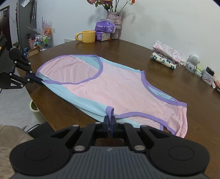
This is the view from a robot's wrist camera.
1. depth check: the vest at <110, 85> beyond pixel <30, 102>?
No.
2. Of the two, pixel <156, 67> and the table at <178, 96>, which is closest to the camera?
The table at <178, 96>.
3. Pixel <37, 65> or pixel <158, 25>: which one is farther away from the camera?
It would be pixel <158, 25>.
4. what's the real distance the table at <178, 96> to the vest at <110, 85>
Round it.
25 centimetres
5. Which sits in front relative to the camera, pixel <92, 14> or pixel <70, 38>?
pixel <92, 14>
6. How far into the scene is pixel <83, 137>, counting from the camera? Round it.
It's roughly 7 centimetres from the lens.
